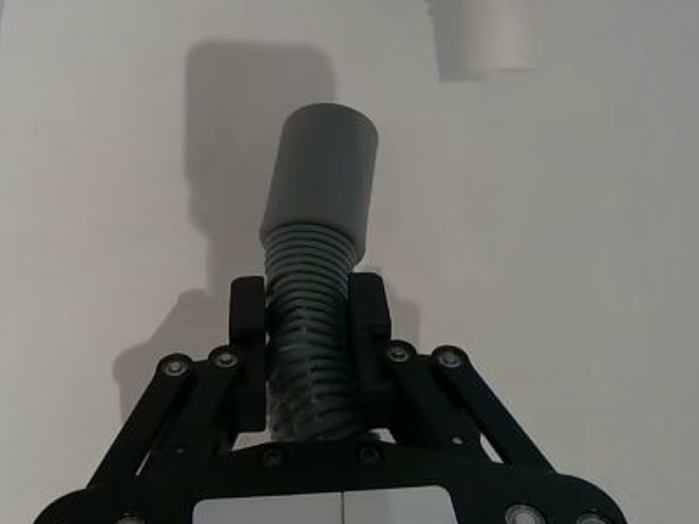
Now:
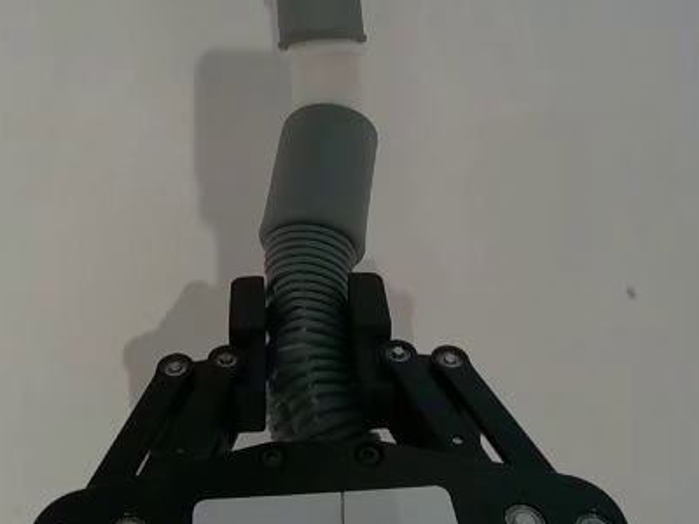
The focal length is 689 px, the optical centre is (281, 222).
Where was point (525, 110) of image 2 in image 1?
[653, 56]
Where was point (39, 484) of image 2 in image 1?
hidden
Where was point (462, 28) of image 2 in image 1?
out of view
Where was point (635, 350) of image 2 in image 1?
out of view
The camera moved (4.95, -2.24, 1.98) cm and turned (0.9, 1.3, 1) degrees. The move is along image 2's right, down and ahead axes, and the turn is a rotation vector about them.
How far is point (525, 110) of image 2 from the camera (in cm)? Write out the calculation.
In image 1: (653, 56)
Lens distortion: small
Without the rotation = (653, 56) rotated by (-0.9, -1.3, -1) degrees = (629, 63)
Parallax in x = 629 − 525 = 104 px
Pixels from centre = 629 − 281 = 348 px
Depth = (focal length × move right − pixels from centre × move ahead) / parallax = (689 × 4.95 − 348 × 1.98) / 104 = (3410.55 − 689.04) / 104 = 2721.51 / 104 = 26.2 cm
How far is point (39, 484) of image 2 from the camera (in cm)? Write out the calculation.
In image 1: hidden, so can't triangulate
Depth by eye ≈ 19.2 cm
